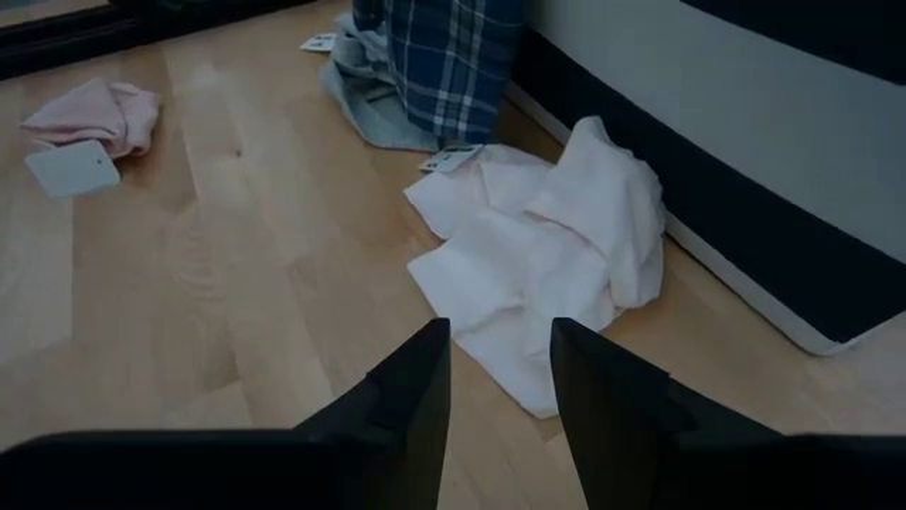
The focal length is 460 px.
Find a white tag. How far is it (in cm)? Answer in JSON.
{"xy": [74, 169], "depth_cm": 34.3}
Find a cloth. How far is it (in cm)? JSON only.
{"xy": [552, 252], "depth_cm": 24.2}
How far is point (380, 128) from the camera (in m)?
0.376
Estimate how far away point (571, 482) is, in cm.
21.7
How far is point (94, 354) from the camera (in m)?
0.265
